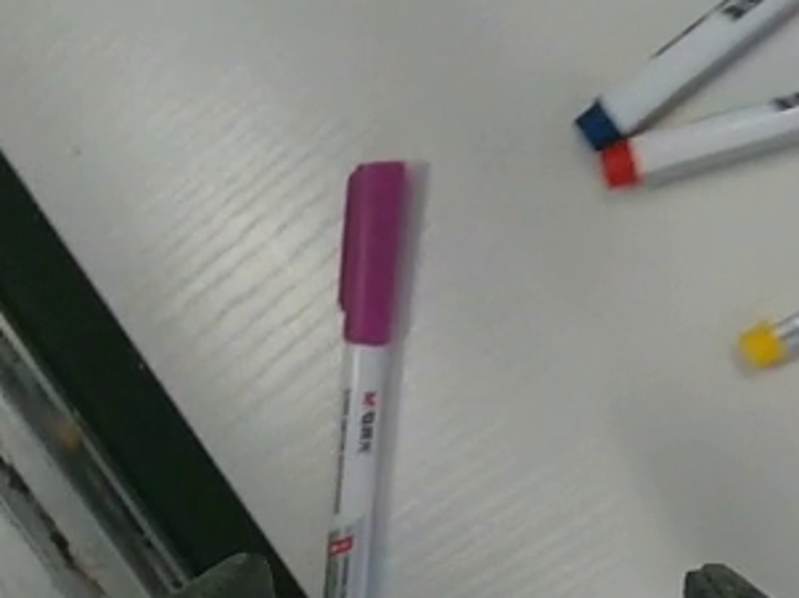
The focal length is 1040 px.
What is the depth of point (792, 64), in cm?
22.4
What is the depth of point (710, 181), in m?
0.232
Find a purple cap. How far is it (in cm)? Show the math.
Position in the image: (379, 186)
Edges: (365, 342), (381, 162)
Apparent size = √((381 - 365)² + (342 - 162)²) = 181 px
Actual size ≈ 4.1 cm
Distance from the camera = focal length × actual size / apparent size = 1040 × 4.1 / 181 = 23.6 cm
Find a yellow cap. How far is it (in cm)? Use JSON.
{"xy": [760, 350], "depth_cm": 23.1}
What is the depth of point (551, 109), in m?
0.233
